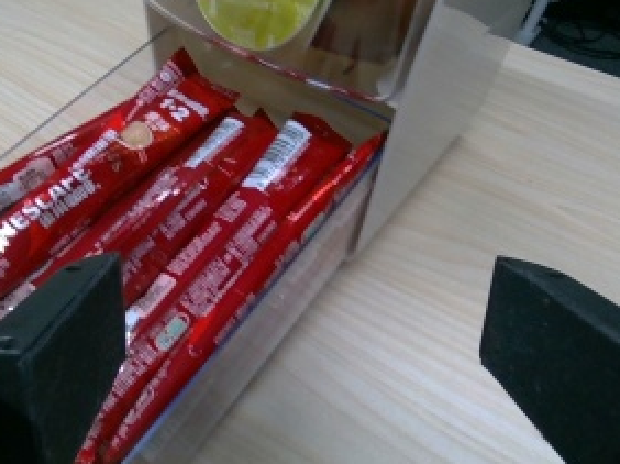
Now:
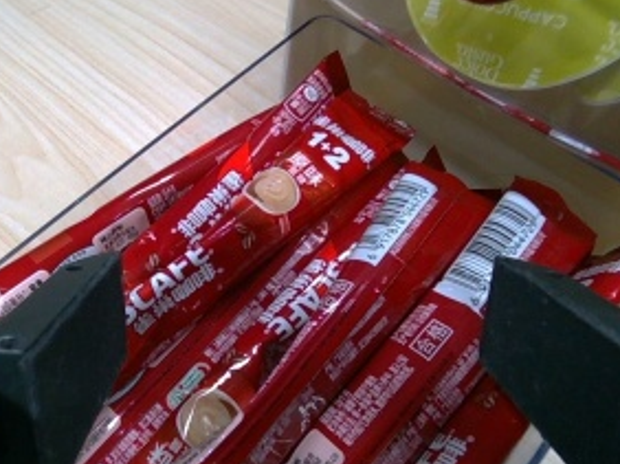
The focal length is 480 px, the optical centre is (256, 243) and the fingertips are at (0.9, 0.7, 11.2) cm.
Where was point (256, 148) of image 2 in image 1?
[128, 115]
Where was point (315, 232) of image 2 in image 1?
[170, 162]
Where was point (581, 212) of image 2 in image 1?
[341, 130]
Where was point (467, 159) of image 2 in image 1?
[273, 109]
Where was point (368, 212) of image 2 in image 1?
[201, 143]
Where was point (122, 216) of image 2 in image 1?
[33, 163]
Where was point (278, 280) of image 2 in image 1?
[143, 194]
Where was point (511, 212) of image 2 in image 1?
[288, 132]
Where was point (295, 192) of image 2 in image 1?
[149, 135]
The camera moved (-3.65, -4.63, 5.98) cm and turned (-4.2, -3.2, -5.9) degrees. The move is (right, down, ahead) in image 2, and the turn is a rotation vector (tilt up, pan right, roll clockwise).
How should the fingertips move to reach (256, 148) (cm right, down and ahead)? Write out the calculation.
In image 1: (128, 115)
Lens distortion: small
Without the rotation = (128, 115) rotated by (4.2, 3.2, 5.9) degrees = (169, 67)
Parallax in x = 169 - 256 = -87 px
Pixels from centre = 169 - 256 = -87 px
Depth = (focal length · move right - pixels from centre · move ahead) / parallax = (480 · (-3.65) - (-87) · 5.98) / (-87) = (-1752 - (-520.26)) / (-87) = -1231.74 / (-87) = 14.2 cm
Right of the camera = (x - centre x) · depth / focal length = (256 - 256) · 14.2 / 480 = 0.0 cm
Down from the camera = (y - centre y) · depth / focal length = (148 - 243) · 14.2 / 480 = -2.8 cm
Offset = (right, down, depth) - fingertips = (0.0, -2.8, 14.2) - (0.9, 0.7, 11.2) = (-0.9, -3.5, 3.0) cm
Would closing now pinch that exact spot? no
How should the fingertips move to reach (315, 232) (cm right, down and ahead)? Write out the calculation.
In image 1: (170, 162)
Lens distortion: small
Without the rotation = (170, 162) rotated by (4.2, 3.2, 5.9) degrees = (207, 119)
Parallax in y = 119 - 232 = -113 px
Pixels from centre = 119 - 243 = -124 px
Depth = (focal length · move down - pixels from centre · move ahead) / parallax = (480 · (-4.63) - (-124) · 5.98) / (-113) = (-2222.4 - (-741.52)) / (-113) = -1480.88 / (-113) = 13.1 cm
Right of the camera = (x - centre x) · depth / focal length = (315 - 256) · 13.1 / 480 = 1.6 cm
Down from the camera = (y - centre y) · depth / focal length = (232 - 243) · 13.1 / 480 = -0.3 cm
Offset = (right, down, depth) - fingertips = (1.6, -0.3, 13.1) - (0.9, 0.7, 11.2) = (0.7, -1.0, 1.9) cm
Would closing now pinch that exact spot? no
